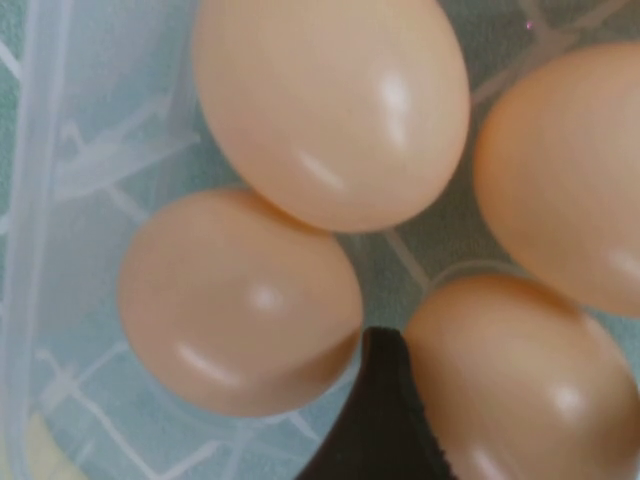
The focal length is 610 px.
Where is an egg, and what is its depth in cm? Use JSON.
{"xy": [334, 100], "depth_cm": 8.5}
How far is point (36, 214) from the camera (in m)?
0.157
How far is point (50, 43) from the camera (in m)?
0.145
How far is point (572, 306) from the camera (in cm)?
10.8
